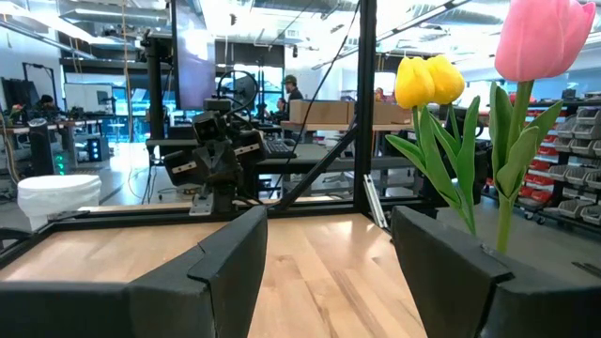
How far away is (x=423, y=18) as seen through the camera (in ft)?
14.888

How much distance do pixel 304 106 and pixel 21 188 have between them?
207.5 cm

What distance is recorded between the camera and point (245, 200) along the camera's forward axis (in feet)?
2.676

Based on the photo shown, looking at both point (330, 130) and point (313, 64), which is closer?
point (330, 130)

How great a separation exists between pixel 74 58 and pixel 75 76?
0.978ft

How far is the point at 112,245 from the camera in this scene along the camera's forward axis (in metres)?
0.615

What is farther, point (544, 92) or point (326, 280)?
point (544, 92)

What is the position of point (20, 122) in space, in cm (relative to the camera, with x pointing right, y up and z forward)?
(-353.3, 61.9, 376.2)

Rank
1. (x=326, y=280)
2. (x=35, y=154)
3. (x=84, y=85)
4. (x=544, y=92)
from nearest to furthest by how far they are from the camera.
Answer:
(x=326, y=280) → (x=35, y=154) → (x=544, y=92) → (x=84, y=85)

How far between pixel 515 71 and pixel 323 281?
418 mm

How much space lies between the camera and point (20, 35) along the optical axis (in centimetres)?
474.6

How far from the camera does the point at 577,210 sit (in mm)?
2899

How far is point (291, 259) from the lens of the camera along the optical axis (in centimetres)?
57.4

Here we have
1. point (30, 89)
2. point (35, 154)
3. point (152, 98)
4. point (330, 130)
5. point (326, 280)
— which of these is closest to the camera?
point (326, 280)

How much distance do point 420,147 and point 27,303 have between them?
0.293 meters

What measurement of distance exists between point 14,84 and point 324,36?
4827 millimetres

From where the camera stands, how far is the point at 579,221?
2.854 metres

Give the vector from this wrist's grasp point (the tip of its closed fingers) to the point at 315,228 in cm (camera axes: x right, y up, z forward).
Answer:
(2.1, -11.6, 62.0)

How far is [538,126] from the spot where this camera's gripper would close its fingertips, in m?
0.176

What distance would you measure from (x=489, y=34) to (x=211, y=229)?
19.811 ft

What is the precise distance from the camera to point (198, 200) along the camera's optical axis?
32.45 inches

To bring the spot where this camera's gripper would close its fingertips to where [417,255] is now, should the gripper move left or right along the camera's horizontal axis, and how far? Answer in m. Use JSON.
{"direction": "right", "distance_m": 0.023}

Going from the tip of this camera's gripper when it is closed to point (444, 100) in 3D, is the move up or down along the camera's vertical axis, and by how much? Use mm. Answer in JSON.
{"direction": "up", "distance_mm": 85}

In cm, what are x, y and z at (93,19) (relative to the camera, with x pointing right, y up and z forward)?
(-337.7, 246.3, 484.8)

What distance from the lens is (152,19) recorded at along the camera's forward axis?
4.947 m

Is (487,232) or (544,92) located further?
(544,92)

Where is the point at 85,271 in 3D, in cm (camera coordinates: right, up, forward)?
(-37.0, -17.0, 51.3)
